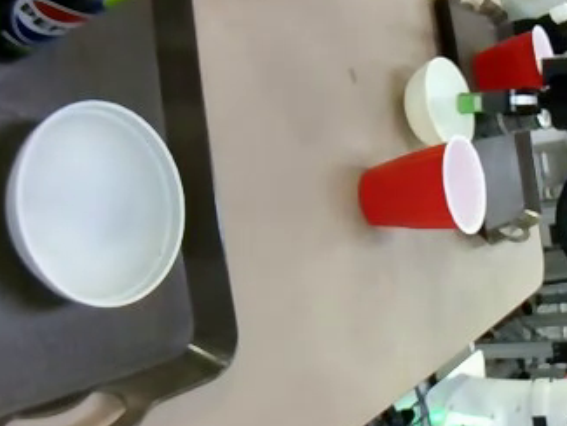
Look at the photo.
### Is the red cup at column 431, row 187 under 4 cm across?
No.

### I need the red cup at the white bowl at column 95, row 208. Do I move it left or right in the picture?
left

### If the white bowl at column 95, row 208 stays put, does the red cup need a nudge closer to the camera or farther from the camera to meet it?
closer

